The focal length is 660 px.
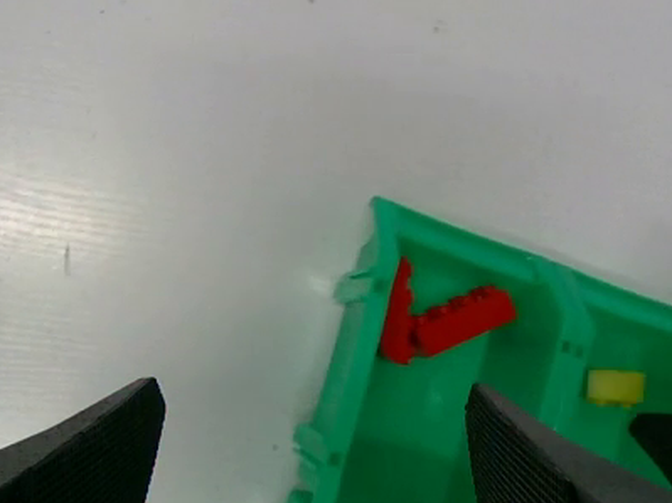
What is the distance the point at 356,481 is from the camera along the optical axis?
0.398 meters

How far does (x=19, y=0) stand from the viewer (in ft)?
1.210

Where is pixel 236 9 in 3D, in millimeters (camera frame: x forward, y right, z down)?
(400, -58, -141)

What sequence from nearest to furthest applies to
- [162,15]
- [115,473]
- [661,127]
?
[115,473] → [162,15] → [661,127]

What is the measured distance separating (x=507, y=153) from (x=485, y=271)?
9.4cm

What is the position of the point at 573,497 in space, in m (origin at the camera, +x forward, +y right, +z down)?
(0.084, 0.031, 0.032)

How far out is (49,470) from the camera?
9.0cm

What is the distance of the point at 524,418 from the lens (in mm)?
116

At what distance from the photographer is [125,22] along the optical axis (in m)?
0.383

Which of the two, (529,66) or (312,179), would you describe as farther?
(529,66)

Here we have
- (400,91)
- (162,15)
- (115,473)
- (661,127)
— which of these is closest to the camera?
(115,473)

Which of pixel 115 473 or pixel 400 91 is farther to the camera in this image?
pixel 400 91

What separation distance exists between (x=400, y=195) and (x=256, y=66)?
11.6cm

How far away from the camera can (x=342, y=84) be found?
41.5 cm

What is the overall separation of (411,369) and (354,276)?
82mm

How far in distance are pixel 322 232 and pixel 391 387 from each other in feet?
0.346

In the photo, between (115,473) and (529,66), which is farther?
(529,66)

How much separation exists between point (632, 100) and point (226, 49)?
0.283 m

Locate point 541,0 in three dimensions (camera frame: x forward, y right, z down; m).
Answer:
(0.455, 0.138, -0.167)

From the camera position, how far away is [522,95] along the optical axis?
44.9cm

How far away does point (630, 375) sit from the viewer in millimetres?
426

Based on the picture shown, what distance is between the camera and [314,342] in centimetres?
40.2

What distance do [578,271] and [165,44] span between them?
0.285 metres
